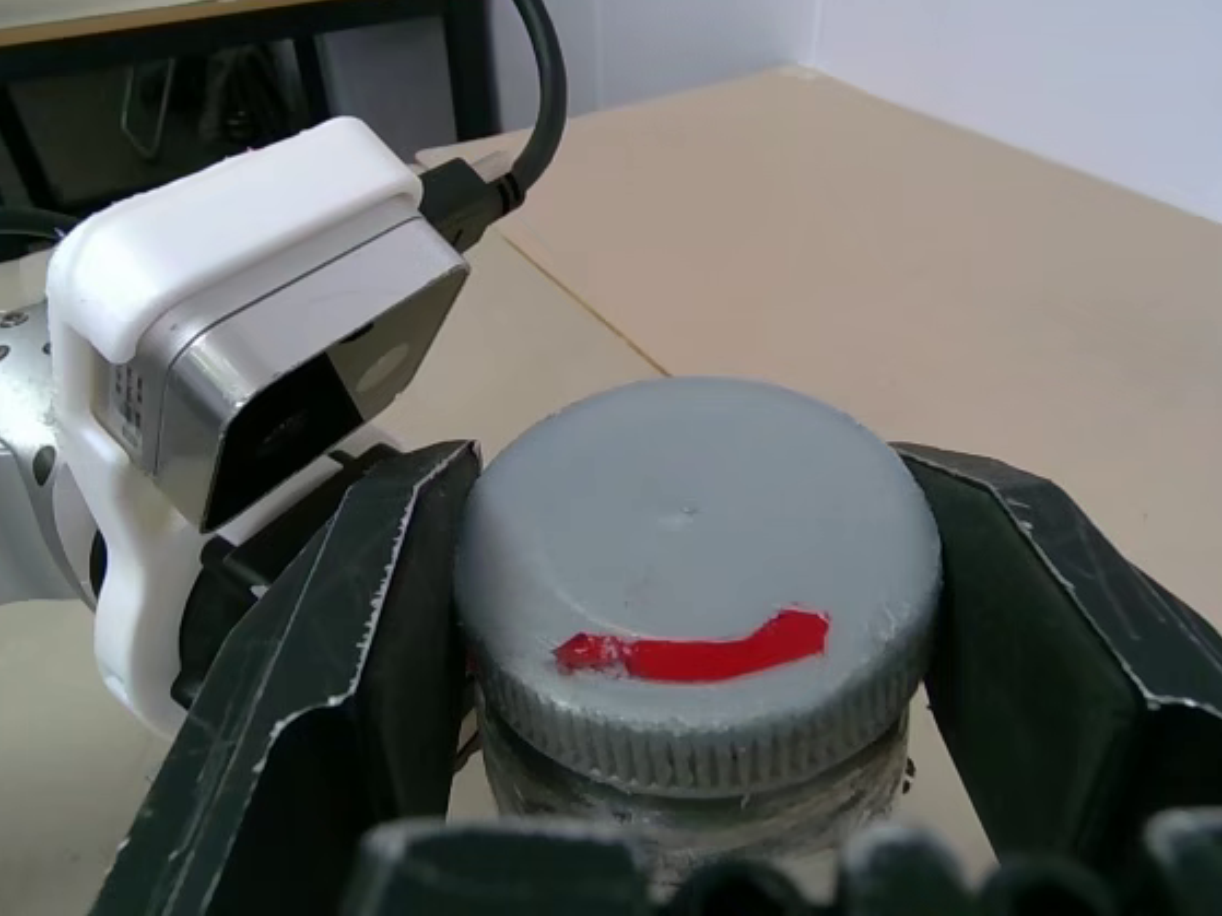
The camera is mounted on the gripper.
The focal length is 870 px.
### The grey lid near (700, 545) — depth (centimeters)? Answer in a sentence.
Looking through the camera, the grey lid near (700, 545) is about 7.9 cm away.

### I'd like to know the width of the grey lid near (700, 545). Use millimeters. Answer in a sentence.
To fit around the grey lid near (700, 545), the fingers should spread 44 mm.

